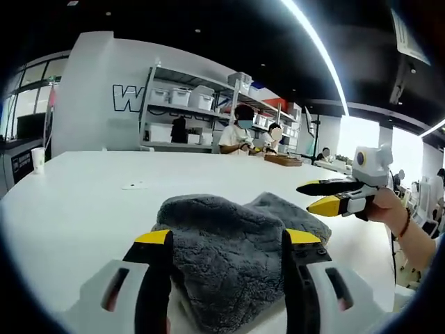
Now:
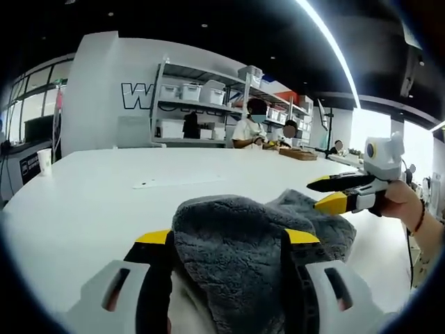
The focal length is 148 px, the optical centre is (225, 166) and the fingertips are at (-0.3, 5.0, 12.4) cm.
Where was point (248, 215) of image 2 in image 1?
[221, 211]
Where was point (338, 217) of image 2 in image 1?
[312, 218]
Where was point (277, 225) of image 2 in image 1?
[248, 222]
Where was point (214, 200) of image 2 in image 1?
[192, 198]
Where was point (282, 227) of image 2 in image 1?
[253, 223]
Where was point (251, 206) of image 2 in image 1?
[224, 204]
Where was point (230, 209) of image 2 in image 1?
[206, 206]
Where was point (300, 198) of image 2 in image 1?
[275, 200]
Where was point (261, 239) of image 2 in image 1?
[231, 232]
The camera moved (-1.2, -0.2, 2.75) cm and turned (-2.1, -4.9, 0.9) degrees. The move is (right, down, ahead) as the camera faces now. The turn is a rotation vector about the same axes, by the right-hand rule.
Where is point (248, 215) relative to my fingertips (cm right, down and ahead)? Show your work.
Match in image 1: (221, 211)
Lens distortion: small
With the camera's turn undone = (221, 211) rotated by (2.1, 4.9, -0.9) degrees = (234, 205)
Disparity in x = 234 - 248 = -14 px
Pixels from centre = 234 - 225 = 9 px
Depth = (focal length * move right - pixels from centre * move ahead) / disparity = (148 * (-1.2) - 9 * 2.75) / (-14) = (-177.6 - 24.75) / (-14) = -202.35 / (-14) = 14.5 cm
Right of the camera: about 2.4 cm
Down from the camera: about 5.0 cm
Offset = (right, down, depth) - fingertips = (2.4, 5.0, 14.5) - (-0.3, 5.0, 12.4) = (2.7, 0.0, 2.1) cm
Between the fingers? no
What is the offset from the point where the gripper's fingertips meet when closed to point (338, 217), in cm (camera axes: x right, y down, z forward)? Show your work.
Match in image 1: (312, 218)
Lens distortion: too large to triangulate
Depth by eye: about 16.9 cm
Right of the camera: about 17.6 cm
Down from the camera: about 7.9 cm
Offset = (right, down, depth) - fingertips = (17.6, 7.9, 16.9) - (-0.3, 5.0, 12.4) = (17.9, 2.9, 4.5) cm
Between the fingers? no
